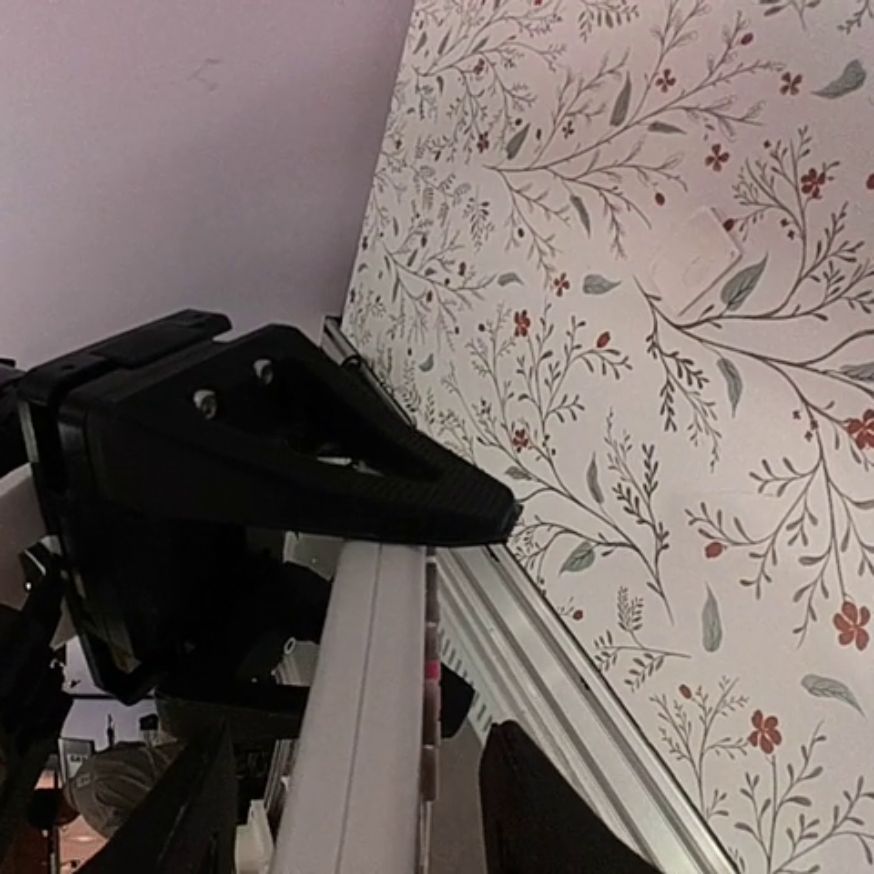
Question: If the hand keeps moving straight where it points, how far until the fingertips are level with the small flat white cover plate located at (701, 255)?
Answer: The approach-axis offset between the TCP and the small flat white cover plate located at (701, 255) is 20.2 centimeters.

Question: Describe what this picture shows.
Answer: A black gripper is next to a long white object, with a wall covered in branches, leaves and small flowers on the right and a plain pale surface at the upper left.

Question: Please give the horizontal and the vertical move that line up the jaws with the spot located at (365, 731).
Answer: Along its own axes, the gripper should go toward the spot located at (365, 731) by 0.1 centimeters right and 1.5 centimeters up.

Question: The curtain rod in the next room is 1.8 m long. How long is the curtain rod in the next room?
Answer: The curtain rod is 1.8 m long.

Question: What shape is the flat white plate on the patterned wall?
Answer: It is roughly square.

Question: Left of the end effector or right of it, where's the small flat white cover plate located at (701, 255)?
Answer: In the photo, the small flat white cover plate located at (701, 255) is found to the right of the gripper.

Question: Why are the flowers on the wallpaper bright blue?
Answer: They aren't blue; they're red.

